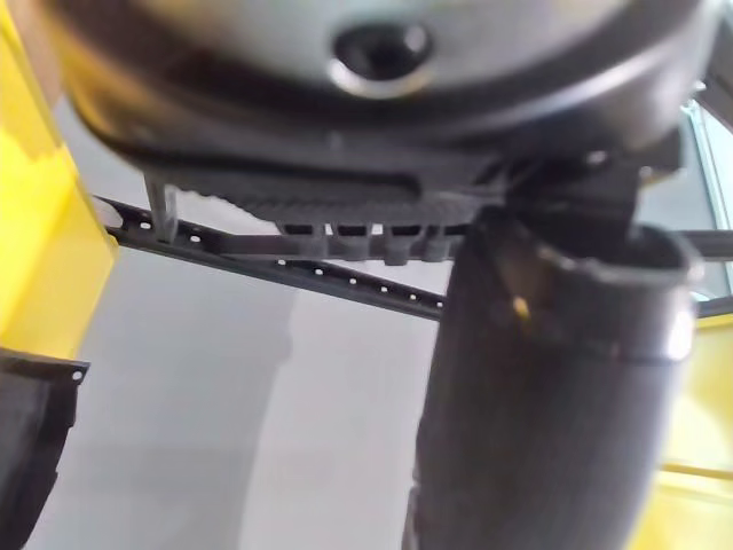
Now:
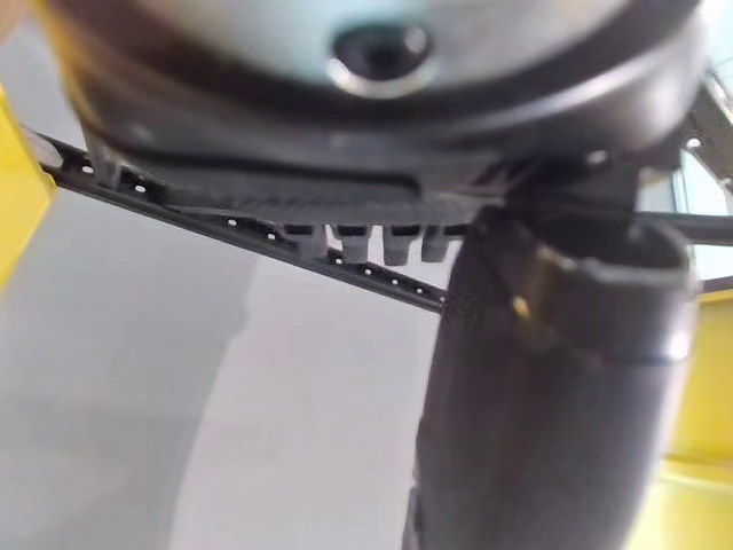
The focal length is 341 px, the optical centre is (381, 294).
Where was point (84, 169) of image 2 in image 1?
[142, 225]
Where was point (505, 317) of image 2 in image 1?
on the gripper
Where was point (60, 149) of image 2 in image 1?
[119, 209]
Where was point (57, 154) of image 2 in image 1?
[117, 214]
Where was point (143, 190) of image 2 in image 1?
[198, 240]
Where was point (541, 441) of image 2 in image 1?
on the gripper
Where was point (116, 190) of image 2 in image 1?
[174, 244]
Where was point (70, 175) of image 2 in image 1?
[130, 234]
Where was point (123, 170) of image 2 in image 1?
[179, 223]
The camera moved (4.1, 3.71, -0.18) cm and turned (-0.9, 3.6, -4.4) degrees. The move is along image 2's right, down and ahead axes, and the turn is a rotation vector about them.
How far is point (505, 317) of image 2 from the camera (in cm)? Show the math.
Same point in image 1: it moves with the camera, so can't triangulate
Depth ≈ 5.0 cm
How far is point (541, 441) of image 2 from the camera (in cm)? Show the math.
Same point in image 1: it moves with the camera, so can't triangulate
Depth ≈ 4.9 cm
